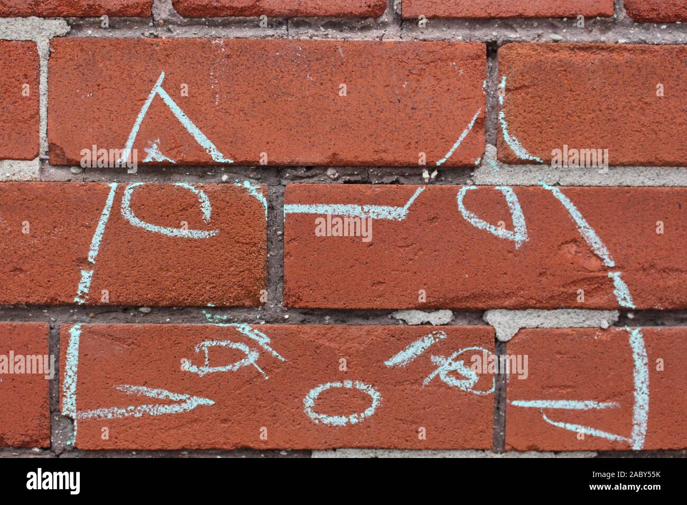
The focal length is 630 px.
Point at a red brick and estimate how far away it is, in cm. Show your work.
Position in the image: (271, 100)
Edge pixels: (52, 97), (481, 104)
Span in the image = √((481 − 52)² + (104 − 97)²) = 429 px
Actual span ≈ 23.7 cm
Distance = focal length × actual span ÷ span in the image = 630 × 23.7 ÷ 429 = 34.8 cm
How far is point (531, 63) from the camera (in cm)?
34.6
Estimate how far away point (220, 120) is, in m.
0.345
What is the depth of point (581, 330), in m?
0.349
